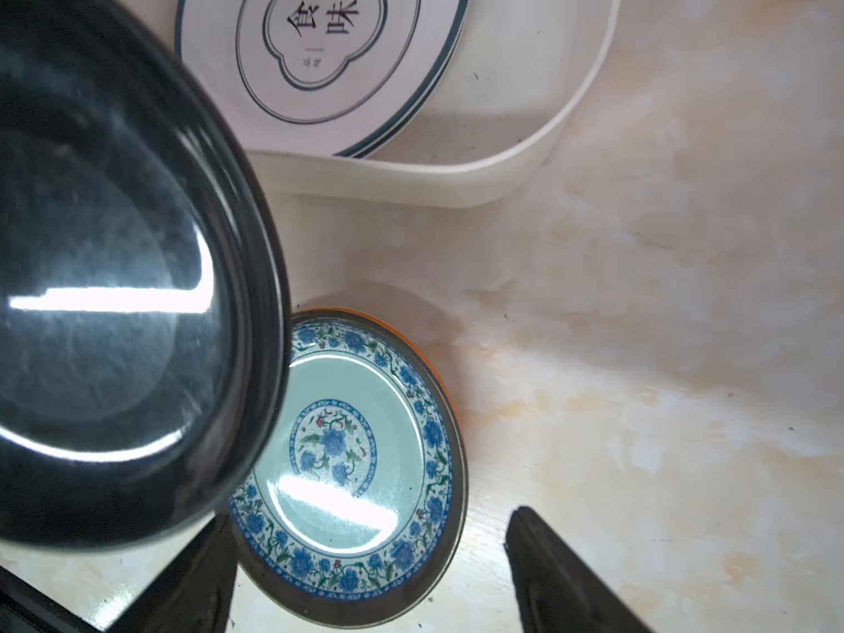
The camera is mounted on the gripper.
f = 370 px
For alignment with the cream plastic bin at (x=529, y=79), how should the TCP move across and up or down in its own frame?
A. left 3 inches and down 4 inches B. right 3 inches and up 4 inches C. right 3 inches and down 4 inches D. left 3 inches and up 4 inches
B.
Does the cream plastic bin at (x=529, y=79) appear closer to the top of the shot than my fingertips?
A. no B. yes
B.
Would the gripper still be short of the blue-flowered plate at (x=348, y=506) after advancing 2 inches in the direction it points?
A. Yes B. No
A.
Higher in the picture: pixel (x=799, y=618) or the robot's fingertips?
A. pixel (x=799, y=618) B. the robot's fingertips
B.
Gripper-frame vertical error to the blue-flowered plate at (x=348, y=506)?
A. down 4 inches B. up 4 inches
A.
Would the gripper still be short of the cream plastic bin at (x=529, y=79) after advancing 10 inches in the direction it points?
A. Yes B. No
B.
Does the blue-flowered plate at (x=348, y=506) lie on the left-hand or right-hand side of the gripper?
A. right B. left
B.
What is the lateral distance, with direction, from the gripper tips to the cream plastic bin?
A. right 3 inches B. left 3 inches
A.
